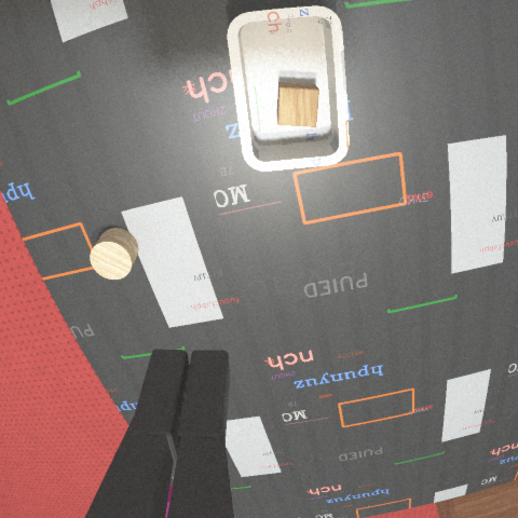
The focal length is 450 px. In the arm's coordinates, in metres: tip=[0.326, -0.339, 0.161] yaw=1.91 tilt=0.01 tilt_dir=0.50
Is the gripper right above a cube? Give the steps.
Cube: at (297, 105)
Spot straight below the gripper: (240, 119)
Offset right in the picture ≈ 0.040 m
Offset up in the picture ≈ 0.008 m
Picture right, in the arm's axes = (cos(yaw), sin(yaw)) = (cos(1.91), sin(1.91)) = (-0.333, 0.943)
Picture up, in the arm's axes = (-sin(yaw), cos(yaw)) = (-0.943, -0.333)
Move = offset right * picture right + offset up * picture up = 0.040 * (-0.333, 0.943) + 0.008 * (-0.943, -0.333) = (-0.021, 0.035) m
New position = tip + move = (0.326, -0.339) + (-0.021, 0.035) = (0.305, -0.304) m
Length of the move = sqrt((-0.021)^2 + 0.035^2) = 0.041 m
Lined up (within 0.02 m)? 0.041 >= 0.02, so no
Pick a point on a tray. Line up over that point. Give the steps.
Tray: at (288, 63)
Spot straight below the gripper: (240, 119)
Offset right in the picture ≈ 0.035 m
Offset up in the picture ≈ 0.036 m
Picture right, in the arm's axes = (cos(yaw), sin(yaw)) = (cos(1.91), sin(1.91)) = (-0.333, 0.943)
Picture up, in the arm's axes = (-sin(yaw), cos(yaw)) = (-0.943, -0.333)
Move = offset right * picture right + offset up * picture up = 0.035 * (-0.333, 0.943) + 0.036 * (-0.943, -0.333) = (-0.046, 0.021) m
New position = tip + move = (0.326, -0.339) + (-0.046, 0.021) = (0.280, -0.318) m
Length of the move = sqrt((-0.046)^2 + 0.021^2) = 0.051 m
Lined up already (within 0.02 m)? 0.051 >= 0.02, so no
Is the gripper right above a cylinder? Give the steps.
Cylinder: at (114, 254)
Spot straight below the gripper: (240, 119)
Offset right in the picture ≈ -0.115 m
Offset up in the picture ≈ -0.118 m
Picture right, in the arm's axes = (cos(yaw), sin(yaw)) = (cos(1.91), sin(1.91)) = (-0.333, 0.943)
Picture up, in the arm's axes = (-sin(yaw), cos(yaw)) = (-0.943, -0.333)
Move = offset right * picture right + offset up * picture up = -0.115 * (-0.333, 0.943) + (-0.118) * (-0.943, -0.333) = (0.150, -0.069) m
New position = tip + move = (0.326, -0.339) + (0.150, -0.069) = (0.476, -0.408) m
Length of the move = sqrt(0.150^2 + (-0.069)^2) = 0.165 m
Lined up (within 0.02 m)? 0.165 >= 0.02, so no
